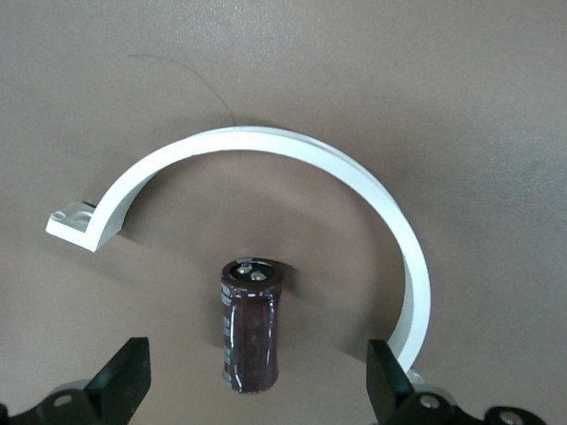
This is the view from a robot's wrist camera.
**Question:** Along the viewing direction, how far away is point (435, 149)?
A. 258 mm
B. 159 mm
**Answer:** B

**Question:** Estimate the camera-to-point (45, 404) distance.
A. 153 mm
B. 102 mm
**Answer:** B

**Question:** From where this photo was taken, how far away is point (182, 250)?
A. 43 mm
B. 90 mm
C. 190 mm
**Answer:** C

